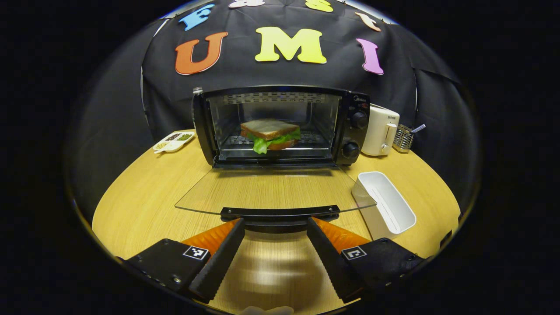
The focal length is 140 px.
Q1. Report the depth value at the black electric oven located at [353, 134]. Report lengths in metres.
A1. 0.24 metres

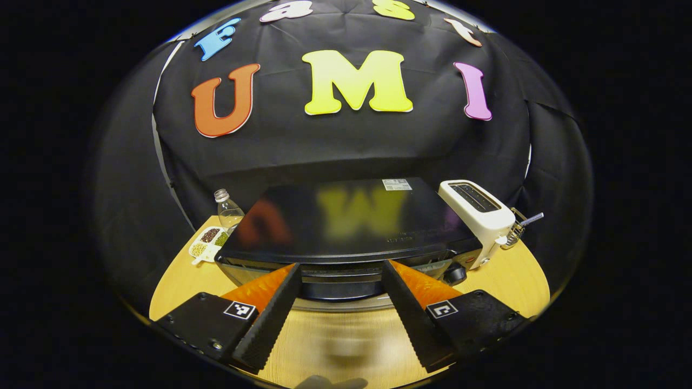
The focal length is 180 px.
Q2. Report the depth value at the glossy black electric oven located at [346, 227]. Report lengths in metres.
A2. 0.19 metres

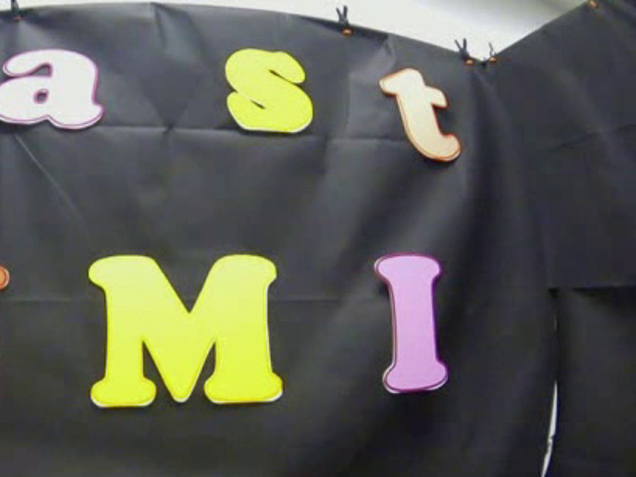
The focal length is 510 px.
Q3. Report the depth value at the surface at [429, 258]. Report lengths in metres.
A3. 1.02 metres

